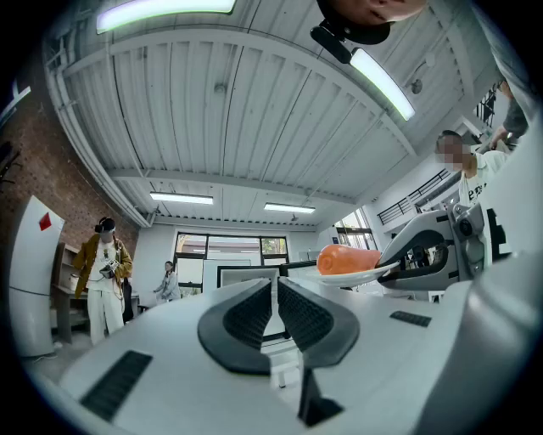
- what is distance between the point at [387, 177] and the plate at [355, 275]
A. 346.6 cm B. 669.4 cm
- A. 346.6 cm
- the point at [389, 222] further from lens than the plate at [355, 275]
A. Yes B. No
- A. Yes
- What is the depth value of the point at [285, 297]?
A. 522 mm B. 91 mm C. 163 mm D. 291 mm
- B. 91 mm
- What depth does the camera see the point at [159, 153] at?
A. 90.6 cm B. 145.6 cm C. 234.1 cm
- B. 145.6 cm
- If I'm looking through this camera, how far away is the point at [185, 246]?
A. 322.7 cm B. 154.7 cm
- A. 322.7 cm
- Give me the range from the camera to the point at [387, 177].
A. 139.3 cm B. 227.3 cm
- B. 227.3 cm
